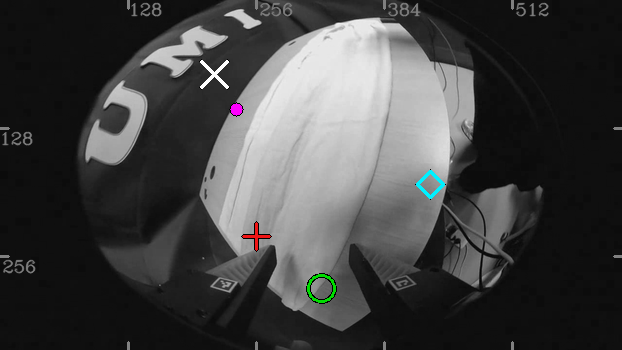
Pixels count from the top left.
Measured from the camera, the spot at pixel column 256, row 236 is 23.7 cm away.
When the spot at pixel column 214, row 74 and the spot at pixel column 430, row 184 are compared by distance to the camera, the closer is the spot at pixel column 430, row 184.
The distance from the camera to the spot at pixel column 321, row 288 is 14.8 cm.
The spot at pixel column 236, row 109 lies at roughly 53.7 cm from the camera.
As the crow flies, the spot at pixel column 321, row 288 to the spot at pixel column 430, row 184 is 18.1 cm.
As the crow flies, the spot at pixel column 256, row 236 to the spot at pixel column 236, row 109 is 57.4 cm.
